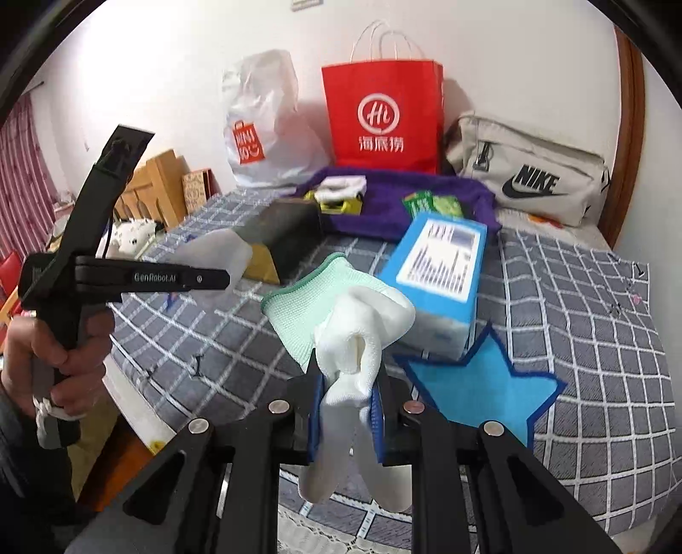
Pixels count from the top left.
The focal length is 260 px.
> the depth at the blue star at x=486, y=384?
19.4 cm.
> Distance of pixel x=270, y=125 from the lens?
43.2 cm.
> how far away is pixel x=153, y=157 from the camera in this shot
70.1 cm.
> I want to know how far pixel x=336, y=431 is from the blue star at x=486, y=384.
16.5 cm.
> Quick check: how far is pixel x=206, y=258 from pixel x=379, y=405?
19.7 cm.
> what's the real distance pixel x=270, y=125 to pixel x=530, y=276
51.6 cm.
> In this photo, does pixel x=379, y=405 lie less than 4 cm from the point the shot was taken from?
No.
